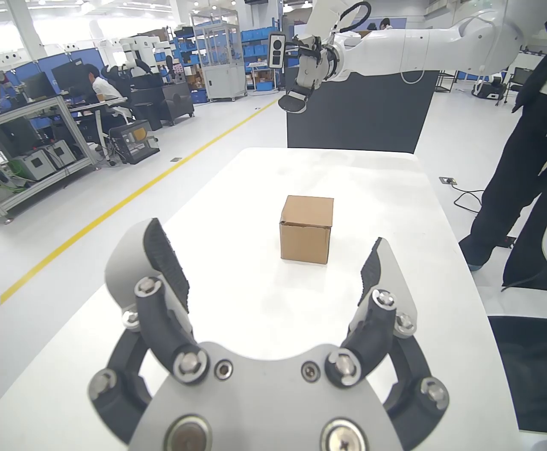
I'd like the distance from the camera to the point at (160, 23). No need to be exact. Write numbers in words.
five hundred seventy-nine centimetres
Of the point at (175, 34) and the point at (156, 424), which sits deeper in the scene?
the point at (175, 34)
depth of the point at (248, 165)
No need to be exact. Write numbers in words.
sixty-eight centimetres
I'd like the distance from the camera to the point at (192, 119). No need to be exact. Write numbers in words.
four hundred thirty-nine centimetres
